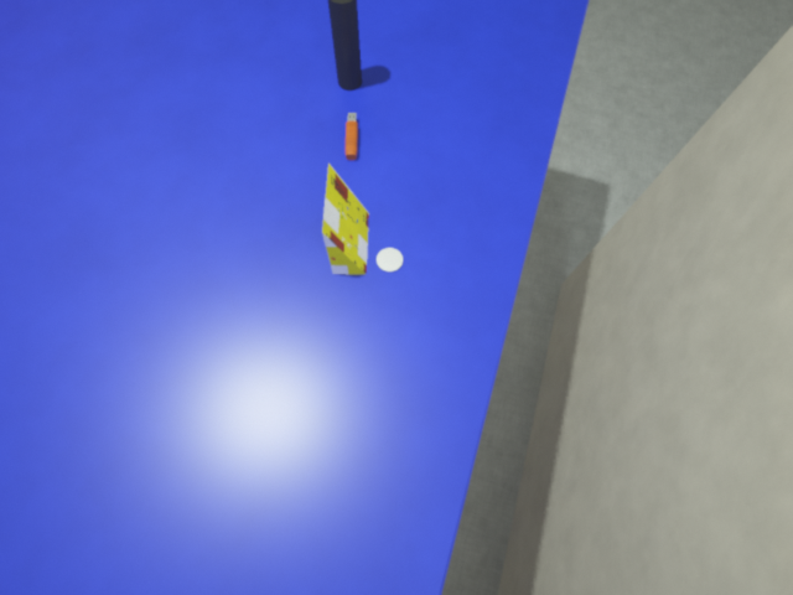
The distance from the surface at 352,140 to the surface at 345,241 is 0.128 meters.
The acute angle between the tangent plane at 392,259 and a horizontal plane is 0 deg.
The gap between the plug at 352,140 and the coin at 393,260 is 0.101 meters.
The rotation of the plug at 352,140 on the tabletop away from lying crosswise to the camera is 89 deg.
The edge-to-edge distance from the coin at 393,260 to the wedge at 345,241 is 0.008 meters.
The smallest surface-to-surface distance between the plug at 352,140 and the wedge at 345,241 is 0.059 meters.
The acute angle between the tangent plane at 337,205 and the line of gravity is 23 deg.
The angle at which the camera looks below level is 67 deg.
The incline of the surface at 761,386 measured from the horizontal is 90 deg.
